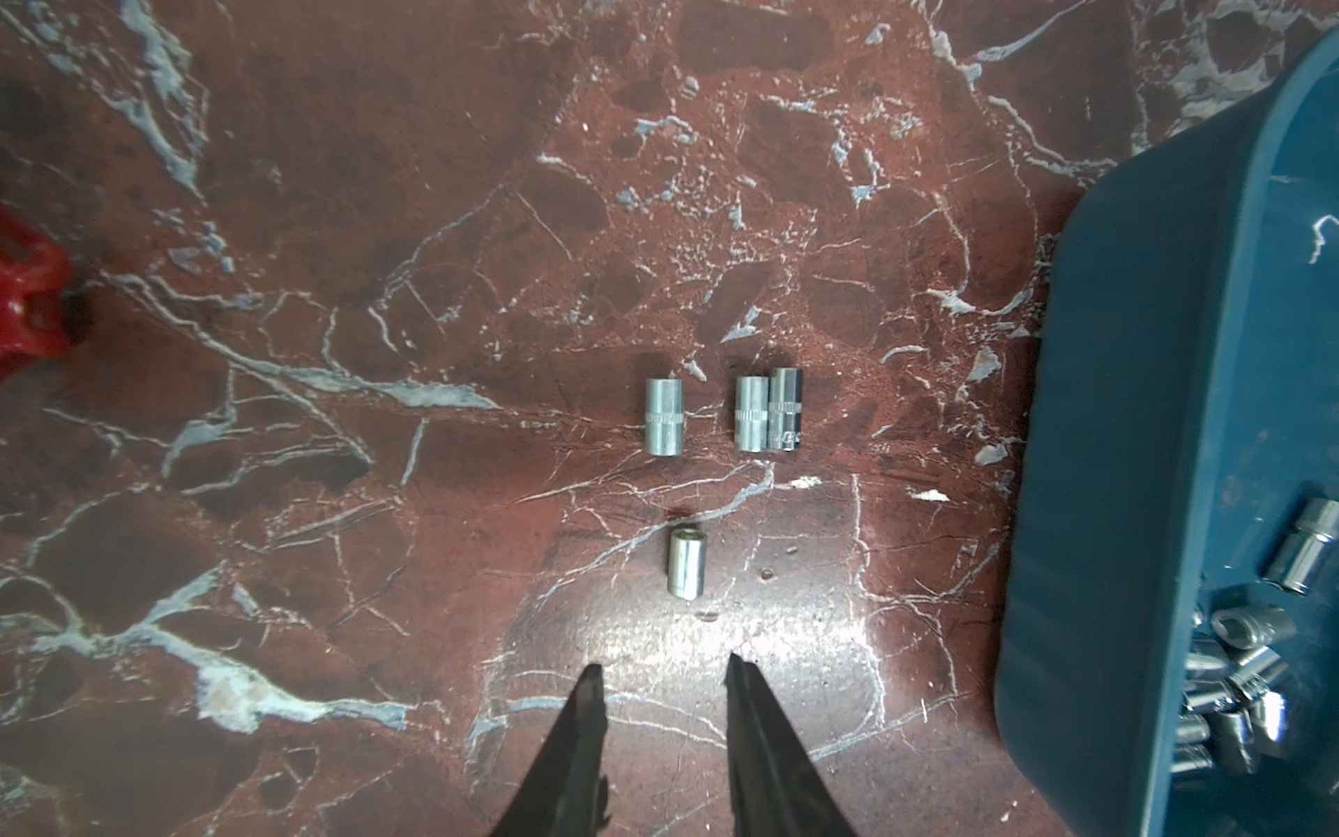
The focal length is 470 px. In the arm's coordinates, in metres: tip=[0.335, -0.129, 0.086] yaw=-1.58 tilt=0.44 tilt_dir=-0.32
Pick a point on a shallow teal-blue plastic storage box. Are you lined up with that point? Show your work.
Shallow teal-blue plastic storage box: pixel (1183, 440)
Going straight down, the gripper lands at: (640, 559)
Gap right in the picture ≈ 0.127 m
Gap up in the picture ≈ 0.043 m
Picture right, in the arm's axes = (cos(yaw), sin(yaw)) = (cos(-1.58), sin(-1.58)) = (-0.009, -1.000)
Picture up, in the arm's axes = (-sin(yaw), cos(yaw)) = (1.000, -0.009)
Move = gap right * picture right + gap up * picture up = 0.127 * (-0.009, -1.000) + 0.043 * (1.000, -0.009) = (0.042, -0.127) m
Target = tip + move = (0.335, -0.129) + (0.042, -0.127) = (0.377, -0.256) m
Length of the move = sqrt(0.042^2 + (-0.127)^2) = 0.134 m
Lined up (within 0.02 m)? 0.134 >= 0.02, so no
